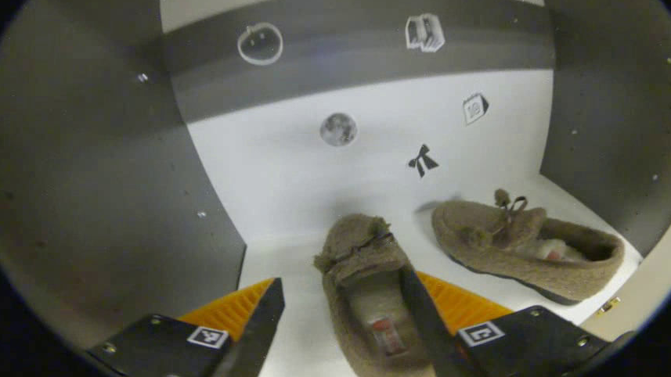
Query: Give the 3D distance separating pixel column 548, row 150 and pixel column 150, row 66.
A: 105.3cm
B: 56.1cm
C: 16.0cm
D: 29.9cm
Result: B
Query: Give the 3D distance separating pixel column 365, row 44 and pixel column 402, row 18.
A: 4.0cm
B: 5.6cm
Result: B
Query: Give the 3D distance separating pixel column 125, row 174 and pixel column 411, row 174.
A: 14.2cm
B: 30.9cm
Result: B
